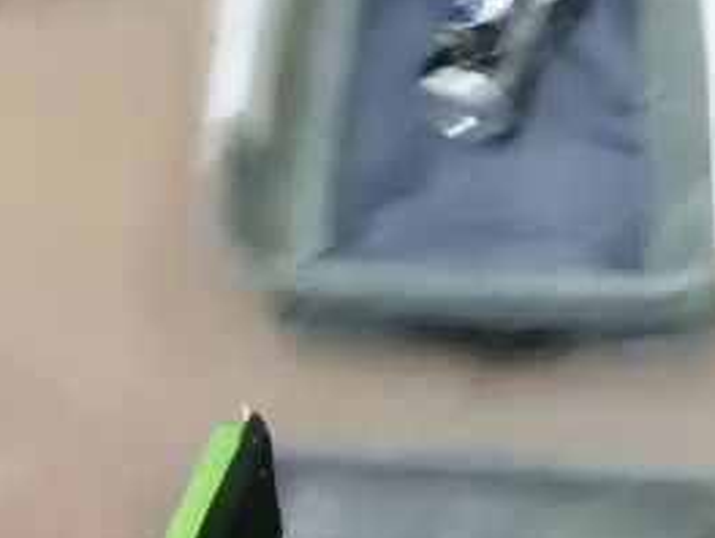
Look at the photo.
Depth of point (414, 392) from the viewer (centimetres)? 47.5 cm
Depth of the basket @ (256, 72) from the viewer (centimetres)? 45.2 cm
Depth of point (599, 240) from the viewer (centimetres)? 47.1 cm
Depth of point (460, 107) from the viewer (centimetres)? 51.2 cm
